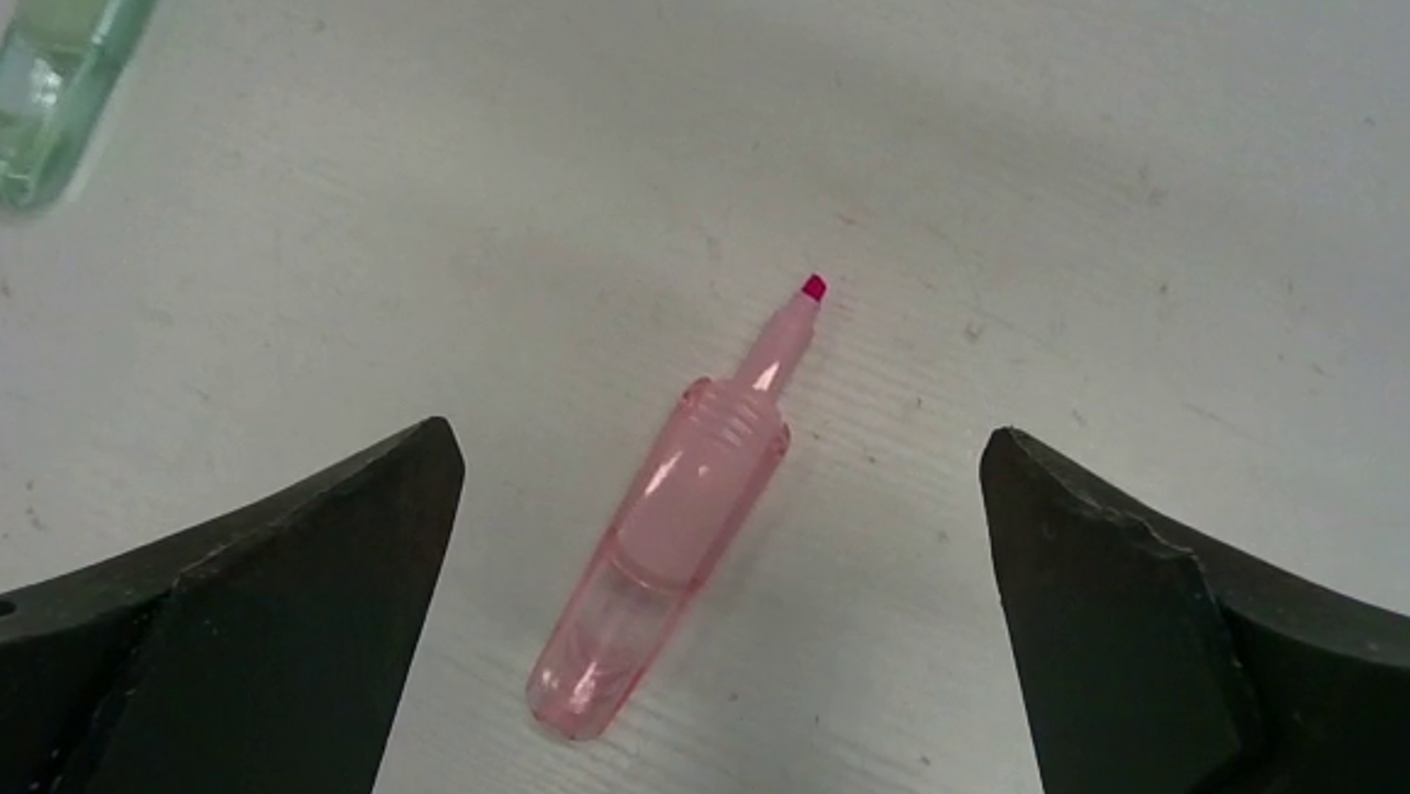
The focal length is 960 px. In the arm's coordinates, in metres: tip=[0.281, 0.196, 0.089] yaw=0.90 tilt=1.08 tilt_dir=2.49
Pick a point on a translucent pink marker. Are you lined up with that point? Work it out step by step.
Translucent pink marker: at (717, 454)
Where the gripper would land, going straight down: (736, 474)
Offset right in the image ≈ -0.004 m
Offset up in the image ≈ 0.005 m
Image right, in the arm's axes = (cos(yaw), sin(yaw)) = (cos(0.90), sin(0.90)) = (0.622, 0.783)
Image up, in the arm's axes = (-sin(yaw), cos(yaw)) = (-0.783, 0.622)
Move = offset right × image right + offset up × image up = -0.004 × (0.622, 0.783) + 0.005 × (-0.783, 0.622) = (-0.006, 0.000) m
Target = tip + move = (0.281, 0.196) + (-0.006, 0.000) = (0.275, 0.196) m
Length of the move = √((-0.006)² + 0.000²) = 0.006 m
Lined up (within 0.02 m)? 0.006 < 0.02, so yes
